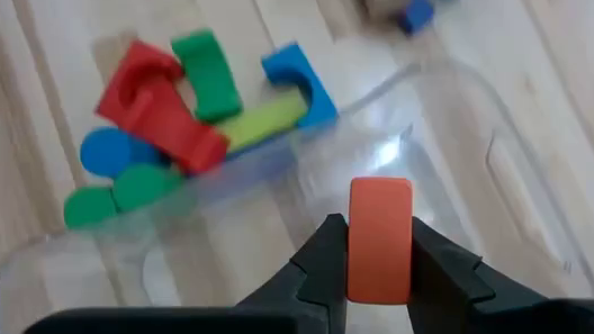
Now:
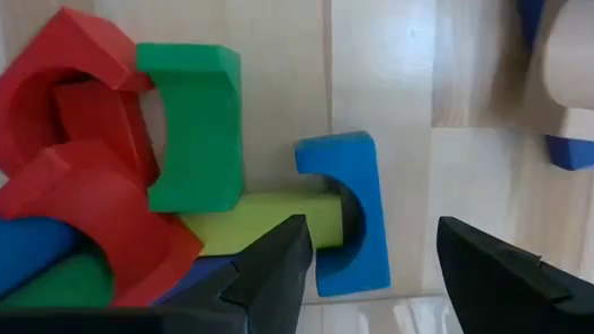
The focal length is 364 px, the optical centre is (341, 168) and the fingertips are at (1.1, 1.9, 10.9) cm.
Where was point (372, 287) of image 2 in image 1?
[329, 118]
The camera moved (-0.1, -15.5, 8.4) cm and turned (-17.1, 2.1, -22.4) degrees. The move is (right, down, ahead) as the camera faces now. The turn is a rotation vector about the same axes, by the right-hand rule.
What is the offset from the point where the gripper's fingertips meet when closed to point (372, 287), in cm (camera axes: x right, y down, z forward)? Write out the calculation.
In image 1: (329, 118)
Lens distortion: small
Without the rotation = (329, 118) rotated by (17.1, -2.1, 22.4) degrees = (358, -2)
Shift in y = -2 − 287 = -289 px
Pixels from centre = -2 − 168 = -170 px
Depth = (focal length × move down − pixels from centre × move ahead) / shift = (364 × (-15.5) − (-170) × 8.4) / (-289) = (-5642 − (-1428)) / (-289) = -4214 / (-289) = 14.6 cm
Right of the camera = (x − centre x) × depth / focal length = (372 − 341) × 14.6 / 364 = 1.2 cm
Down from the camera = (y − centre y) × depth / focal length = (287 − 168) × 14.6 / 364 = 4.8 cm
Offset = (right, down, depth) − fingertips = (1.2, 4.8, 14.6) − (1.1, 1.9, 10.9) = (0.1, 2.9, 3.7) cm
Between the fingers? no
